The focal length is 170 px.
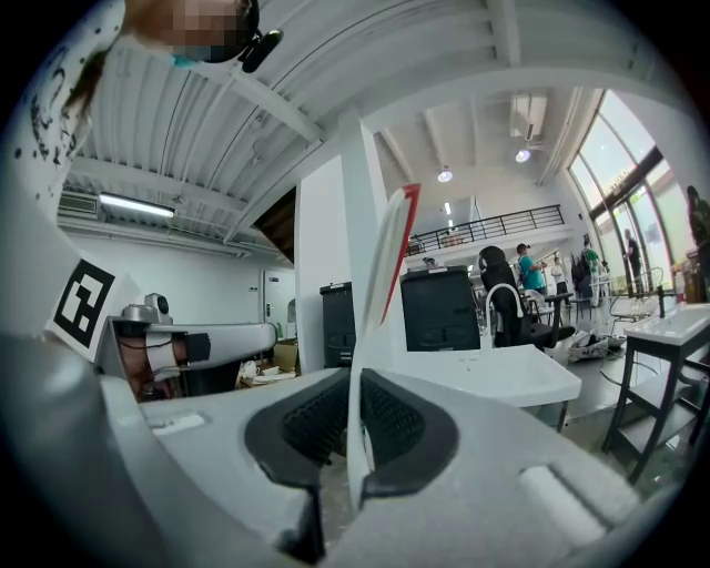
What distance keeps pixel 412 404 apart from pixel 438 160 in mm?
7191

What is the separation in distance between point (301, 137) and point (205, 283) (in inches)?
134.52

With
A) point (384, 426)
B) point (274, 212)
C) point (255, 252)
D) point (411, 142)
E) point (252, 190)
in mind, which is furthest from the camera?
point (411, 142)

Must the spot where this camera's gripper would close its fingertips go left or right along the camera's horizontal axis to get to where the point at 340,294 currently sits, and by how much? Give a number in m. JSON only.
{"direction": "left", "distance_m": 0.130}

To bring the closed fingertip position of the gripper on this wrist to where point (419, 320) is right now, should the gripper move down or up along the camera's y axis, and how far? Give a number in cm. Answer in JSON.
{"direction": "down", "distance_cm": 20.4}

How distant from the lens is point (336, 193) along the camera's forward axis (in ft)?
6.691

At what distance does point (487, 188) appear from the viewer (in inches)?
184.41

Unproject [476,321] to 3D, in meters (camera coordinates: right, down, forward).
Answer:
(0.844, 0.263, 1.014)

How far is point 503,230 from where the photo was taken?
4.541 meters

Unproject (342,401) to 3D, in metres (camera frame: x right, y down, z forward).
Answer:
(-0.009, 0.074, 0.092)

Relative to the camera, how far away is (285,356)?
1.515m

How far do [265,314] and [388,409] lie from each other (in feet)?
14.163

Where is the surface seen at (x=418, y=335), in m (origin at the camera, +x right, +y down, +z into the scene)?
(0.441, 0.367, 1.114)

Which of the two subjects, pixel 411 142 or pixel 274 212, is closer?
pixel 274 212

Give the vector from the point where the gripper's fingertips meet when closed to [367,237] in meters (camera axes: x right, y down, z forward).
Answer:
(0.069, -0.307, 0.797)

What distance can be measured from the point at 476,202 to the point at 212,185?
743.1cm

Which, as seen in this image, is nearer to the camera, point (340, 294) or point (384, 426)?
point (384, 426)

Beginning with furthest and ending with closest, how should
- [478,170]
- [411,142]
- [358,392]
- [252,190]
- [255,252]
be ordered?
[478,170] → [411,142] → [255,252] → [252,190] → [358,392]

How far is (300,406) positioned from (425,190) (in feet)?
24.308

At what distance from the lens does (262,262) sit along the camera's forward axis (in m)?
3.866

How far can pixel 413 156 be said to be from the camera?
479.8 cm

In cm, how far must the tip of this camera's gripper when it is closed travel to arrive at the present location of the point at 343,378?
1.3

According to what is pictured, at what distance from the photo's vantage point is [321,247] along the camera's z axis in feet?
5.769

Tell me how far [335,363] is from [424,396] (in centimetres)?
144.9

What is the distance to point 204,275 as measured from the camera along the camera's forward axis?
9.432 feet

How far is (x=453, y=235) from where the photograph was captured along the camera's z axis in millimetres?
5520

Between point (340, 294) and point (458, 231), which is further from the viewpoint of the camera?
point (458, 231)
